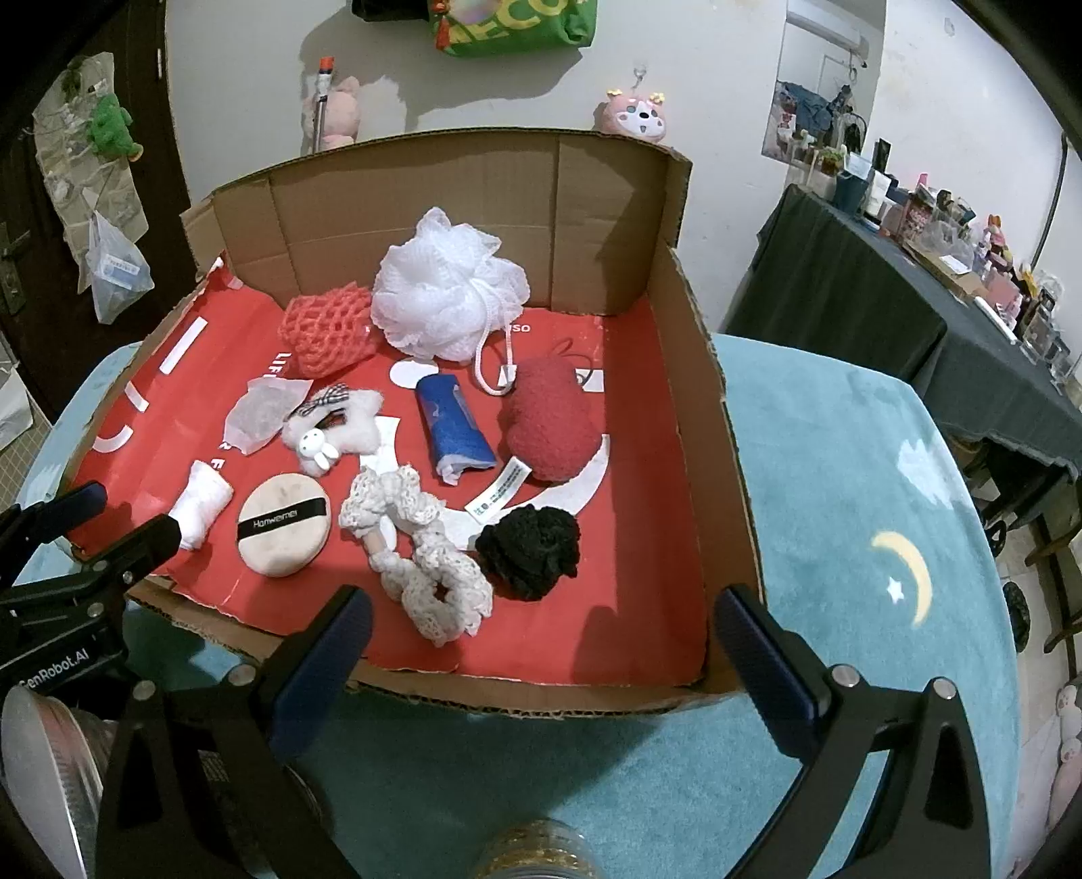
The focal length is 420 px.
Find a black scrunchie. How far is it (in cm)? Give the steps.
Location: (527, 548)
Opposite edges: (492, 574), (577, 525)
Size in the image = √((577 - 492)² + (574 - 525)²) = 98 px
Actual size ≈ 3.8 cm
Distance from the camera = focal length · actual size / size in the image = 420 · 3.8 / 98 = 16.3 cm
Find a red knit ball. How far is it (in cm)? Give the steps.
Location: (554, 435)
Opposite edges: (507, 436), (587, 404)
Size in the image = √((587 - 507)² + (436 - 404)²) = 86 px
Actual size ≈ 4.3 cm
Distance from the camera = focal length · actual size / size in the image = 420 · 4.3 / 86 = 21.0 cm
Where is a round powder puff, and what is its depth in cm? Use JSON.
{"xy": [283, 526], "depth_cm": 16.9}
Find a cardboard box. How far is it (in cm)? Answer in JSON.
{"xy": [583, 209], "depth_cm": 22.8}
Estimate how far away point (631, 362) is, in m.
0.251
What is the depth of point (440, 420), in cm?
20.5
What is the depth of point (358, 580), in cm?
16.9
